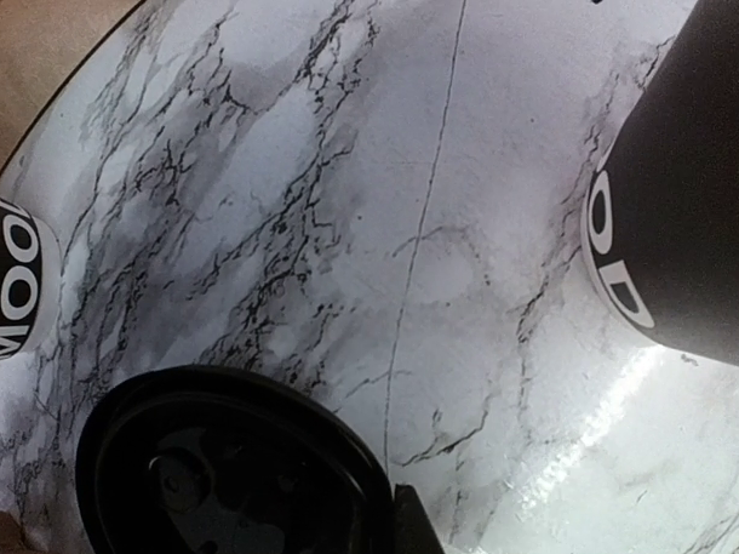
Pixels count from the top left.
Prompt: If I'm looking through this camera, how far away is the spot at pixel (413, 44)?
a. 25.5 centimeters
b. 6.0 centimeters
c. 2.9 centimeters
d. 12.3 centimeters
Response: d. 12.3 centimeters

Prompt: Which is further off, the spot at pixel (683, 148) or the spot at pixel (148, 306)?
a. the spot at pixel (148, 306)
b. the spot at pixel (683, 148)
Response: a. the spot at pixel (148, 306)

Prompt: Give me the depth of the spot at pixel (602, 320).
a. 6.3 centimeters
b. 10.5 centimeters
c. 28.7 centimeters
d. 17.3 centimeters
Response: b. 10.5 centimeters

Prompt: What's the camera depth reading for the spot at pixel (486, 119)?
a. 19.5 centimeters
b. 4.2 centimeters
c. 11.7 centimeters
d. 7.0 centimeters
Response: c. 11.7 centimeters

Prompt: In this image, is the spot at pixel (537, 187) over 20 centimeters away from the camera?
a. Yes
b. No
Response: b. No

Prompt: What's the distance between the spot at pixel (486, 119) and the spot at pixel (148, 306)?
a. 42.5 centimeters
b. 12.6 centimeters
c. 23.2 centimeters
Response: b. 12.6 centimeters

Prompt: distance camera the spot at pixel (89, 232)
a. 13.5 centimeters
b. 26.8 centimeters
Response: a. 13.5 centimeters

